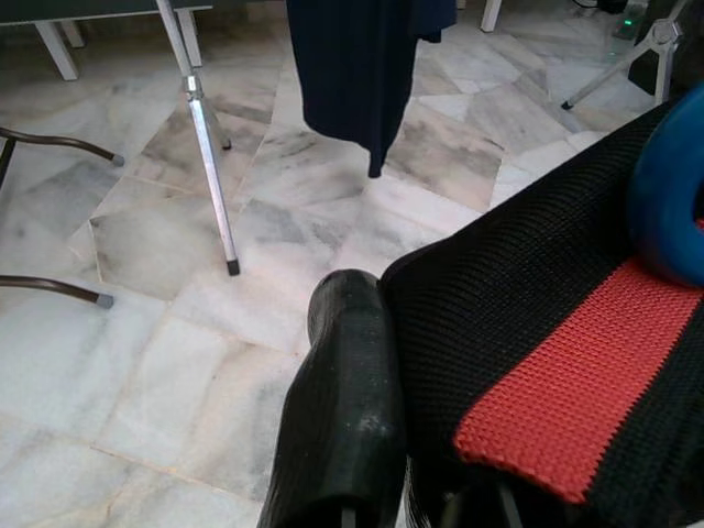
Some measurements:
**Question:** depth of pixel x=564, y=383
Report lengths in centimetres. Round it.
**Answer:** About 6 centimetres.

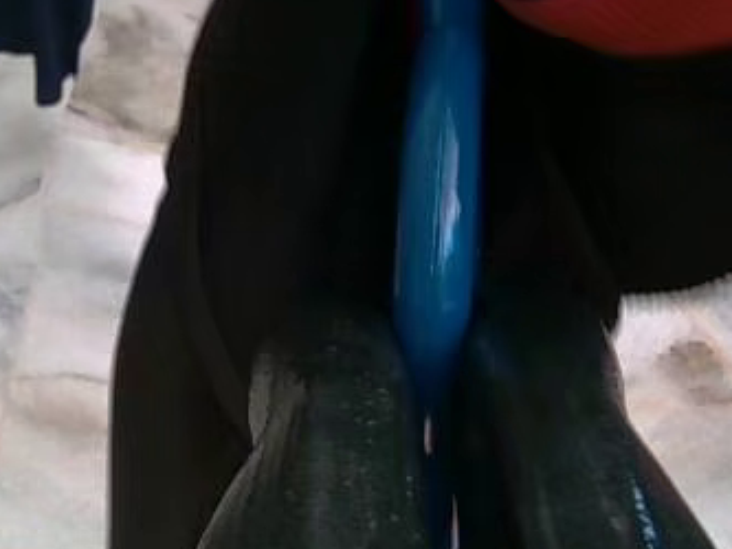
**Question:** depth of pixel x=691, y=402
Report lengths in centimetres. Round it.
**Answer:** About 106 centimetres.

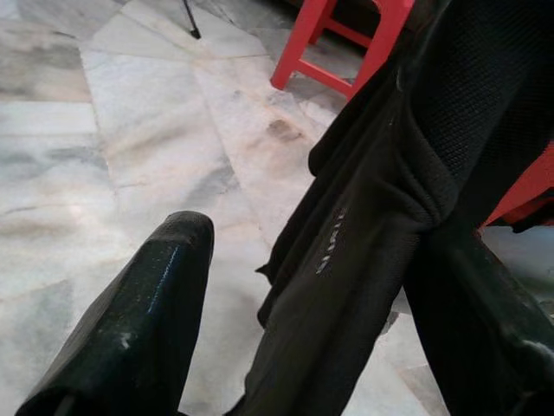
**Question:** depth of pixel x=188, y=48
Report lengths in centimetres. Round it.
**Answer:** About 118 centimetres.

